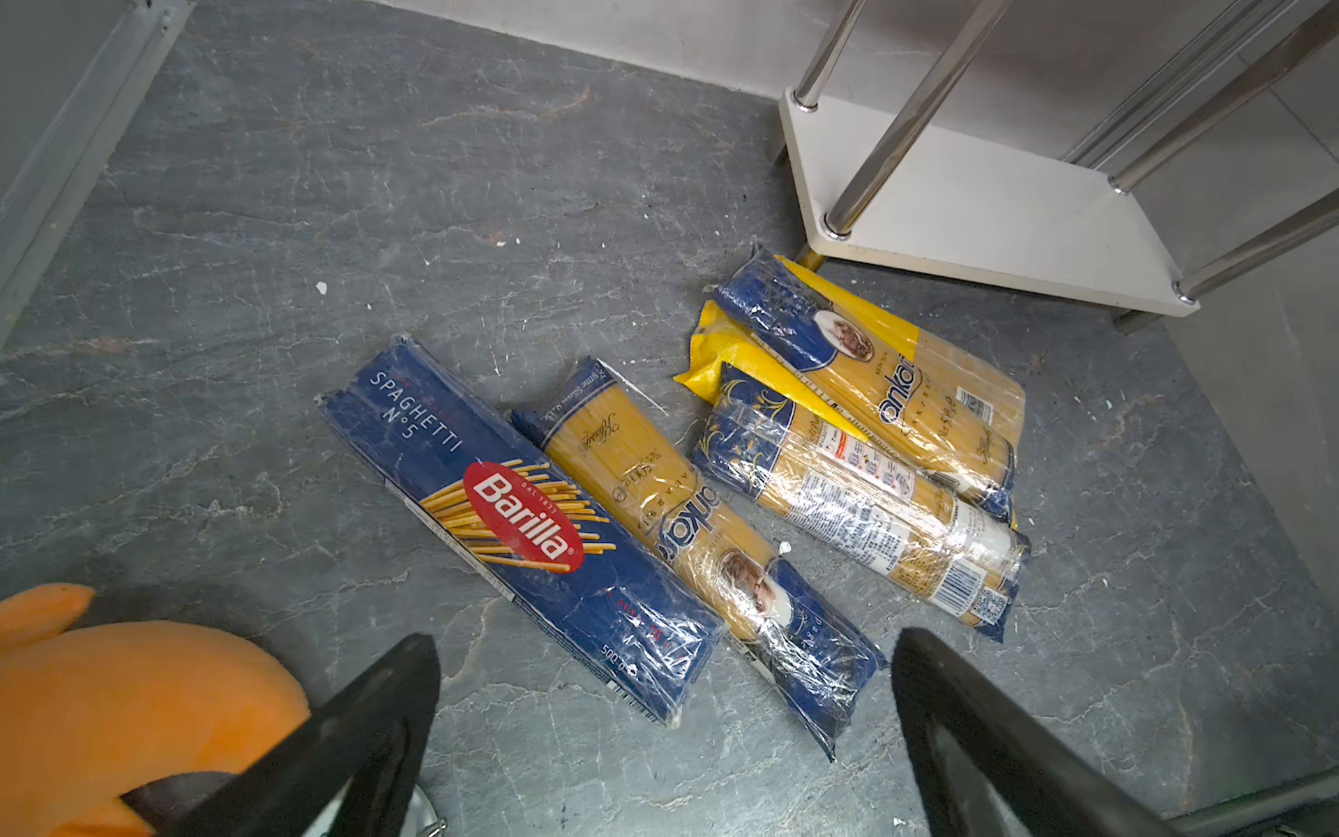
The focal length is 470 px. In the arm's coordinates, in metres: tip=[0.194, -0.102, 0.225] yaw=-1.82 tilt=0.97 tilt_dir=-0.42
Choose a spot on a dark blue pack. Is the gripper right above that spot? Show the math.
Dark blue pack: at (471, 478)
Where the gripper would land: (572, 665)
Offset right in the picture ≈ -0.069 m
Offset up in the picture ≈ 0.089 m
Picture right, in the arm's axes = (cos(yaw), sin(yaw)) = (cos(-1.82), sin(-1.82)) = (-0.247, -0.969)
Picture up, in the arm's axes = (-sin(yaw), cos(yaw)) = (0.969, -0.247)
Move = offset right × picture right + offset up × picture up = -0.069 × (-0.247, -0.969) + 0.089 × (0.969, -0.247) = (0.103, 0.045) m
New position = tip + move = (0.194, -0.102) + (0.103, 0.045) = (0.297, -0.057) m
Distance to move = √(0.103² + 0.045²) = 0.112 m
Lined up (within 0.02 m)? 0.112 ≥ 0.02, so no
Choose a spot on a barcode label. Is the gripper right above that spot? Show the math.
Barcode label: at (964, 579)
Where the gripper would land: (572, 665)
Offset right in the picture ≈ 0.279 m
Offset up in the picture ≈ 0.050 m
Picture right, in the arm's axes = (cos(yaw), sin(yaw)) = (cos(-1.82), sin(-1.82)) = (-0.247, -0.969)
Picture up, in the arm's axes = (-sin(yaw), cos(yaw)) = (0.969, -0.247)
Move = offset right × picture right + offset up × picture up = 0.279 × (-0.247, -0.969) + 0.050 × (0.969, -0.247) = (-0.020, -0.283) m
New position = tip + move = (0.194, -0.102) + (-0.020, -0.283) = (0.174, -0.385) m
Distance to move = √((-0.020)² + (-0.283)²) = 0.284 m
Lined up (within 0.02 m)? 0.284 ≥ 0.02, so no
